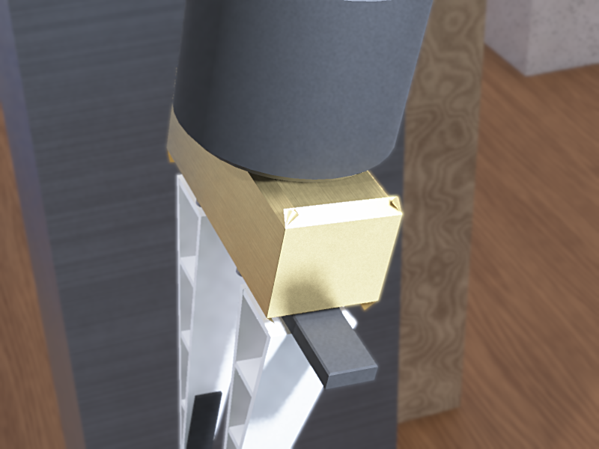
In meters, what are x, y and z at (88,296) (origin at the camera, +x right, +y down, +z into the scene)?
(-0.159, 0.054, 0.856)

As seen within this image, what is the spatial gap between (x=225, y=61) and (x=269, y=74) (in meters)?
0.012

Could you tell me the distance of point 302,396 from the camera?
0.342 metres

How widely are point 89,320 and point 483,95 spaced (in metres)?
1.737

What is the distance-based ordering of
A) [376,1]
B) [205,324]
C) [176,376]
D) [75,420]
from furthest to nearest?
1. [75,420]
2. [176,376]
3. [205,324]
4. [376,1]

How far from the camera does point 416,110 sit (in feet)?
4.405

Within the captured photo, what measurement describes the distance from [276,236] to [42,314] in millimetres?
1028

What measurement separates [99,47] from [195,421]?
41.0 centimetres

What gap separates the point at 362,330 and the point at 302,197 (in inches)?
26.84

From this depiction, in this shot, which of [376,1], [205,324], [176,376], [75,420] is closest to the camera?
[376,1]

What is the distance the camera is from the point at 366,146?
296 mm

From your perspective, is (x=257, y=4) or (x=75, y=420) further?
(x=75, y=420)

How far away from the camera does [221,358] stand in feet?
1.294

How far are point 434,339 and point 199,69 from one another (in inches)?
50.64

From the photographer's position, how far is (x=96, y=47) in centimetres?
75.7

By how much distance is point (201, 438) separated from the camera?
41.4 centimetres

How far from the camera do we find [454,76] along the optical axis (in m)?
1.336

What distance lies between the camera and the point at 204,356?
15.36 inches

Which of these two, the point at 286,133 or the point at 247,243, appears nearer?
the point at 286,133

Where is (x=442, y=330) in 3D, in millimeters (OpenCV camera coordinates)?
(194, 143, 1540)

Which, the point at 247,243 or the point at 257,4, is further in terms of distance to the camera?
the point at 247,243

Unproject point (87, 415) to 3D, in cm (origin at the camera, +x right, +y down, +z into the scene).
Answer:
(-17.0, 15.4, 91.3)

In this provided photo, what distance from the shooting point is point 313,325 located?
12.17 inches
